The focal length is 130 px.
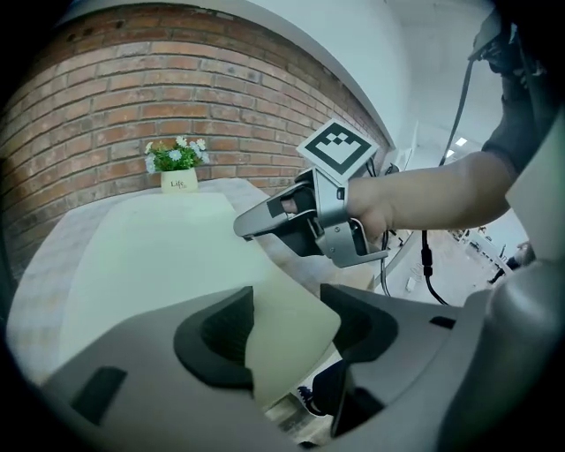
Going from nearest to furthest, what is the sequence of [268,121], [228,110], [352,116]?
[228,110], [268,121], [352,116]

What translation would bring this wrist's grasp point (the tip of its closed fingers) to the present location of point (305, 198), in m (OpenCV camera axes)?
(0.016, -0.082, 0.034)

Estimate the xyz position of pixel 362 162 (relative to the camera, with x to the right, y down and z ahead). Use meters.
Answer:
(0.071, -0.056, 0.105)

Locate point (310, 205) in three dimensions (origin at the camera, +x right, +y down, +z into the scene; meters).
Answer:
(0.029, -0.021, 0.144)

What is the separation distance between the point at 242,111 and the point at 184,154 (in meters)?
0.301

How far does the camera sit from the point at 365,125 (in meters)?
1.000

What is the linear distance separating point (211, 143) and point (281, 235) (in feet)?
1.596

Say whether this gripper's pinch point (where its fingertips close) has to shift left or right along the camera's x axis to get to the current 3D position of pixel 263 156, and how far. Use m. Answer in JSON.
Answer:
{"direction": "left", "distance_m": 0.107}

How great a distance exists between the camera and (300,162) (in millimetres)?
775

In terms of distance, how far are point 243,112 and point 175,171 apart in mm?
352

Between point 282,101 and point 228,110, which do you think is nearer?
point 228,110

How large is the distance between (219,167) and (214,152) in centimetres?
6.6

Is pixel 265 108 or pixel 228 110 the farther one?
pixel 265 108

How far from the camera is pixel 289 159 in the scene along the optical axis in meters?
0.706

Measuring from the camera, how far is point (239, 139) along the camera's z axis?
49.1cm

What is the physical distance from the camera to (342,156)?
0.364 ft

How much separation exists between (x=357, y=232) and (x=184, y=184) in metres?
0.479

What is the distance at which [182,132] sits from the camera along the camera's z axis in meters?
0.343

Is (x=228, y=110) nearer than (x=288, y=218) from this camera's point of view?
No

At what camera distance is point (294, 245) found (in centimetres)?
19.9

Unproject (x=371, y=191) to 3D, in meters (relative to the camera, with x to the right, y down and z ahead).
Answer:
(0.086, -0.033, 0.116)

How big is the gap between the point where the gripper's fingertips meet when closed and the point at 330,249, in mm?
51

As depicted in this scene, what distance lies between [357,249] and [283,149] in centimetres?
67.6

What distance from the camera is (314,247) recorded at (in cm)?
19.0

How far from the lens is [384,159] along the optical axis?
1879 mm

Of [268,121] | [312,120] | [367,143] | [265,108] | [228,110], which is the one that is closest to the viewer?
[367,143]
